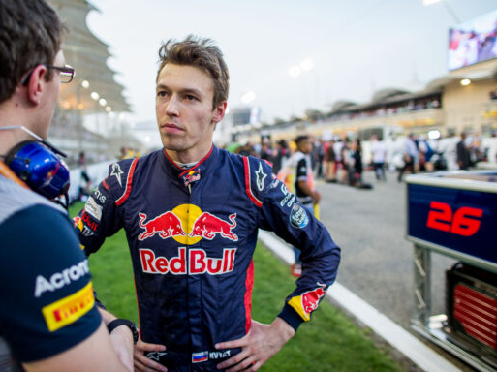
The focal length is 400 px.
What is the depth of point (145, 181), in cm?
97.3
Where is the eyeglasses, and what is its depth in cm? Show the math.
Position in the image: (61, 69)
Edge pixels: (24, 77), (74, 72)
Size in the image = √((74 − 24)² + (77 − 72)²) = 50 px
True size ≈ 8.4 cm
Distance = focal length × true size / size in the image = 400 × 8.4 / 50 = 67.2 cm
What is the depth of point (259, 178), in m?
0.97
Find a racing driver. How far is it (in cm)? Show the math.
Position in the image: (202, 231)
Edge pixels: (168, 42), (229, 370)
Size in the image = √((229 − 168)² + (370 − 42)²) = 334 px
True size ≈ 80.5 cm
Distance = focal length × true size / size in the image = 400 × 80.5 / 334 = 96.4 cm
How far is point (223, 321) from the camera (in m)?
0.92
